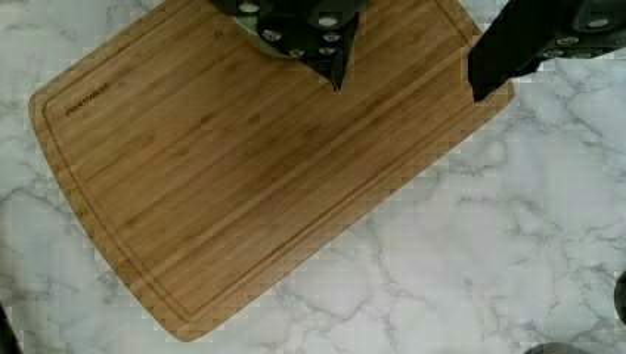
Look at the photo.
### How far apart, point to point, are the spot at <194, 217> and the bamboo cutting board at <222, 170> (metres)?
The distance is about 0.052 metres.

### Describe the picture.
A rectangular board lies at an angle on a pale veined surface, with dark gripper parts reaching in from the top and a round greenish item partly hidden behind one of them.

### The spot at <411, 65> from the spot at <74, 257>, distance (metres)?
approx 0.377 metres

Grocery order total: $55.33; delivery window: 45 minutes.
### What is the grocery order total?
The grocery order total is $55.33.

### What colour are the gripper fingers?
Black

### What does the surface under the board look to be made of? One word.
Marble

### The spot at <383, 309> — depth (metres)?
Roughly 0.429 metres from the viewpoint.

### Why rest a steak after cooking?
Resting lets the juices settle back into the meat so fewer run out when it is cut.

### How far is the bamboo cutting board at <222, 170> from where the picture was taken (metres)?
0.437 metres or so.

